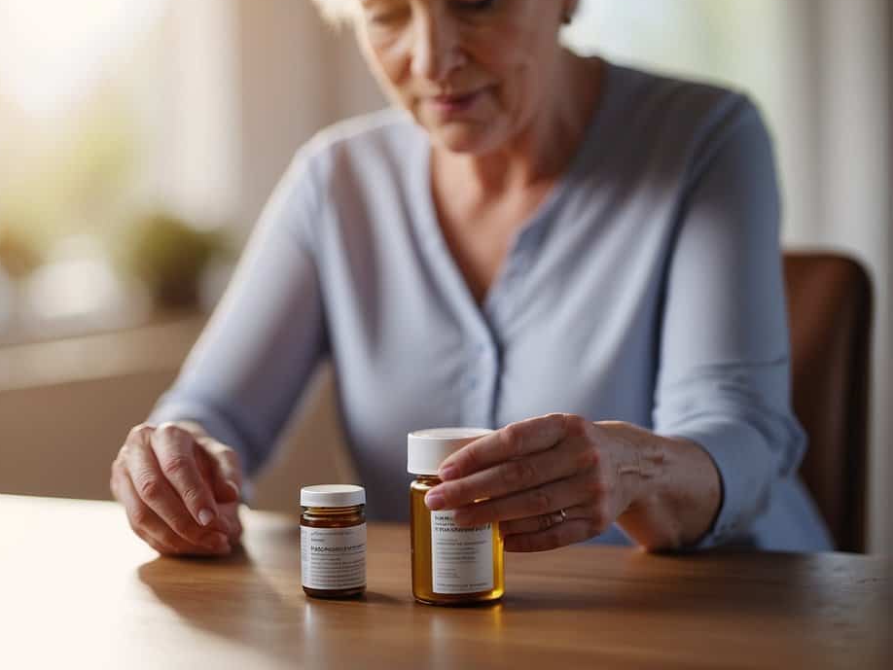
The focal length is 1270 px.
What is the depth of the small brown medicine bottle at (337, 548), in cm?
96.7
